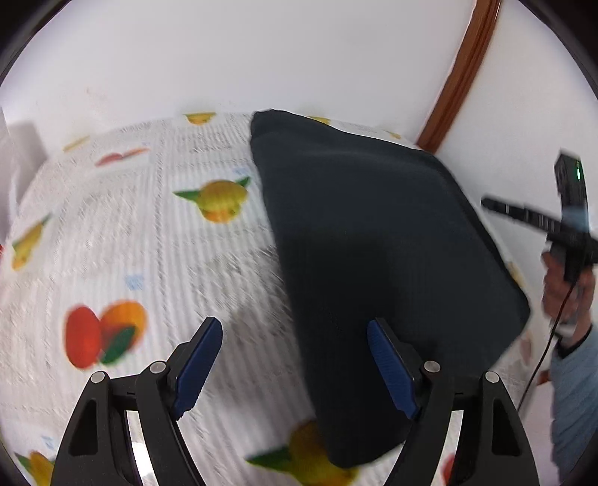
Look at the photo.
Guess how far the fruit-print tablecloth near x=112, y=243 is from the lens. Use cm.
16.4 cm.
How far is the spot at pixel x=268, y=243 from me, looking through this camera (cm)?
20.6 cm.
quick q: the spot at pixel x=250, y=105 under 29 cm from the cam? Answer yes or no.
No.
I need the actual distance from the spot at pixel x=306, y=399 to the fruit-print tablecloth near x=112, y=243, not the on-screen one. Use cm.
20.7 cm.
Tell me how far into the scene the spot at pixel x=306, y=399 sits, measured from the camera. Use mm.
136 mm.
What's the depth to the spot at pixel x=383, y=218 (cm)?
16.6 cm.
